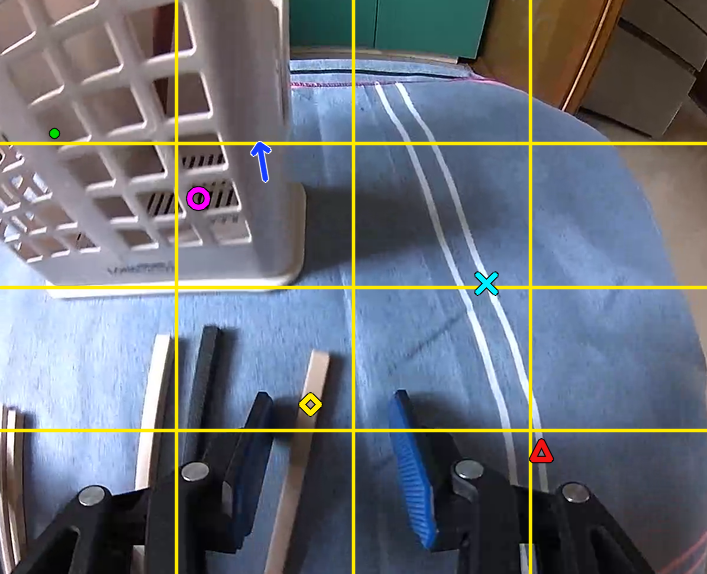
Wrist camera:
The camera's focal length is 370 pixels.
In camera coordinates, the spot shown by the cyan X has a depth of 6.1 inches.
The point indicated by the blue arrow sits 3.4 inches from the camera.
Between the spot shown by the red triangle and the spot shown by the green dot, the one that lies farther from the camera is the spot shown by the red triangle.
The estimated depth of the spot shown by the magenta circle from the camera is 3.9 inches.
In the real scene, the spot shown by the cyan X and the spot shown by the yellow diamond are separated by 3.6 inches, point to point.
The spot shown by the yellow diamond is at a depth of 4.9 inches.
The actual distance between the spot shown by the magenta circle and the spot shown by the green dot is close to 1.9 inches.
